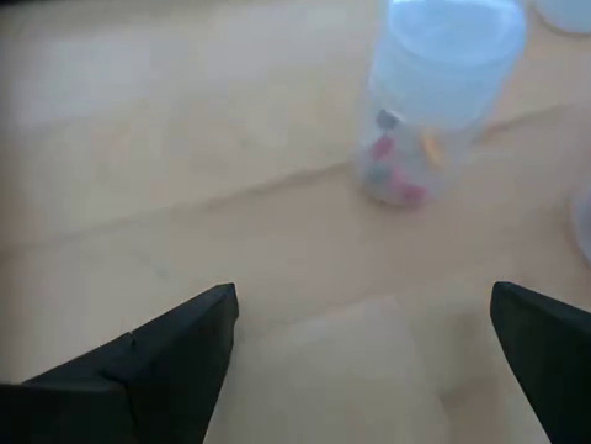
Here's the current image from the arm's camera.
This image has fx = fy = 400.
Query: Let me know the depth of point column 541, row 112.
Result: 153 mm.
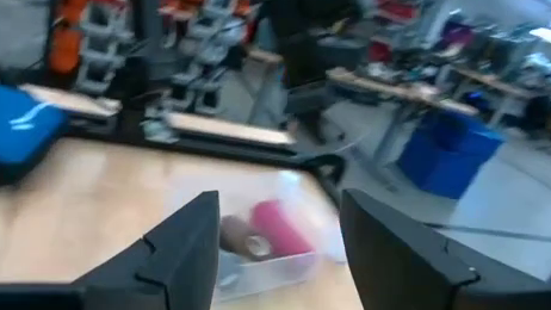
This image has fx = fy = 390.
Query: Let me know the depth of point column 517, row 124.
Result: 5538 mm.
